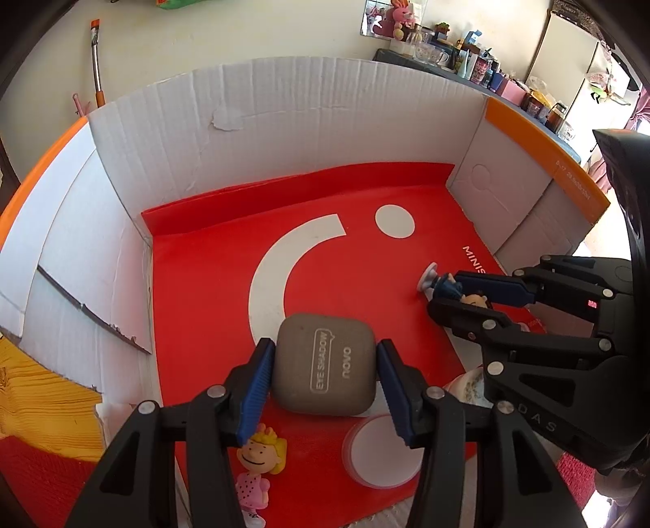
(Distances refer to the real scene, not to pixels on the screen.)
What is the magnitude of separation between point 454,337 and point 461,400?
0.178 feet

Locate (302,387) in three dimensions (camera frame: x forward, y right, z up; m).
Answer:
(0.095, -0.010, -0.043)

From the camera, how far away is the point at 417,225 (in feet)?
0.594

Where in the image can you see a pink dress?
(252, 491)

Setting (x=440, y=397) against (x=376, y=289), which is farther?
(x=376, y=289)

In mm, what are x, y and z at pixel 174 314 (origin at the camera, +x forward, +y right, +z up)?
(126, -89, -19)

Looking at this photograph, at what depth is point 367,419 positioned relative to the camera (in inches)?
3.96

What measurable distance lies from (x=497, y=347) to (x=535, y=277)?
63 mm

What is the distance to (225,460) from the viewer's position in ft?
0.162

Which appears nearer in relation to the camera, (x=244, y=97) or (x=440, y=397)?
(x=440, y=397)

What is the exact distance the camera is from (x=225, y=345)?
12.3 cm

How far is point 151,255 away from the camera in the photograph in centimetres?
14.2

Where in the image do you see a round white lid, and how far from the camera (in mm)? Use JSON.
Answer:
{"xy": [382, 451], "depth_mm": 90}

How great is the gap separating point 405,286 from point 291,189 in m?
0.100

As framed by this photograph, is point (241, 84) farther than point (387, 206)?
No

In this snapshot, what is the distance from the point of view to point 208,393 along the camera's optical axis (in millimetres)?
71

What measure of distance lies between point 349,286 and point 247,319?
62 mm

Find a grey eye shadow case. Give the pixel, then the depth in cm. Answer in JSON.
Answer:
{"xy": [323, 368], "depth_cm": 10.2}

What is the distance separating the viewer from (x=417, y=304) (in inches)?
5.84

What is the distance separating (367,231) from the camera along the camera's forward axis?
0.173m

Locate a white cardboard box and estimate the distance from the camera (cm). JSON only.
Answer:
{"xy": [284, 122], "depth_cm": 12.4}
